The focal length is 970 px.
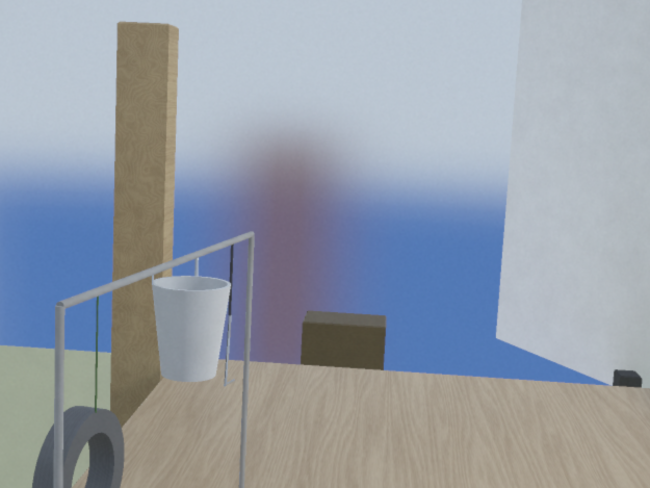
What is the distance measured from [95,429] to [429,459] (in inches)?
32.50

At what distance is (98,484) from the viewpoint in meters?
0.851

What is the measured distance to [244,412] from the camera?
1207 millimetres

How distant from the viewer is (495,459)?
60.85 inches

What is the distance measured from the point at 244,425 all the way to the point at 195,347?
342 mm

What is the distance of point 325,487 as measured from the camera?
1.397 metres

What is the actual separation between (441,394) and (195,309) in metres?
1.077

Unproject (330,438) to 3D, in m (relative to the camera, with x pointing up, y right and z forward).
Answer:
(-0.322, 0.009, 1.601)

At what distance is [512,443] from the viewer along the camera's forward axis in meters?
1.622

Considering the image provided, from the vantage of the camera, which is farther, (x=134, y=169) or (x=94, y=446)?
(x=134, y=169)

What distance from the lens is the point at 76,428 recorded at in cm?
78.3

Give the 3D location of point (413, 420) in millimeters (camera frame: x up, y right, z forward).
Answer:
(-313, 157, 1714)

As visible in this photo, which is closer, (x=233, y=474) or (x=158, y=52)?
(x=233, y=474)

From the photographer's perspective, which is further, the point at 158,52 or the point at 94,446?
the point at 158,52

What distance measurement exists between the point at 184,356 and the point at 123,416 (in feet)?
4.009

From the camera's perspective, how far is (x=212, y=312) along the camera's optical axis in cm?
89.4

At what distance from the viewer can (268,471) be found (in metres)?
1.444
